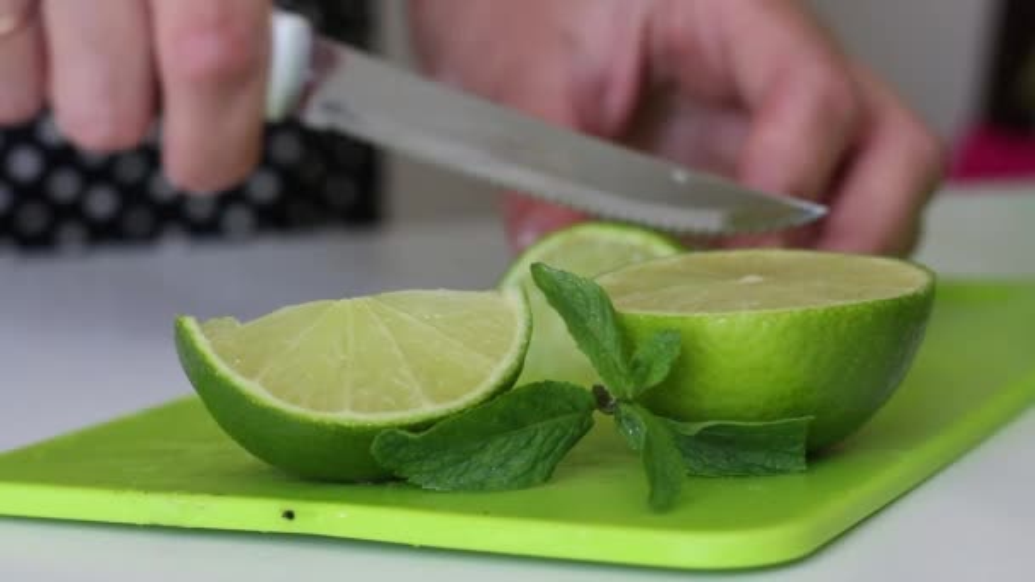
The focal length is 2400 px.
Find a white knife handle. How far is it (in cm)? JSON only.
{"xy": [288, 63], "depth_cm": 48.8}
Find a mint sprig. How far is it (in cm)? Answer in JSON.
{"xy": [569, 414], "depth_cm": 35.7}
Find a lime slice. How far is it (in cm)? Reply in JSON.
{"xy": [353, 373], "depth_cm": 36.1}
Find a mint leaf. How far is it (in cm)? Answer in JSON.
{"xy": [492, 441], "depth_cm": 35.3}
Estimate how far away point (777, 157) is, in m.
0.511
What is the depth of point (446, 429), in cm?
34.9
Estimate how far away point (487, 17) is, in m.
0.600
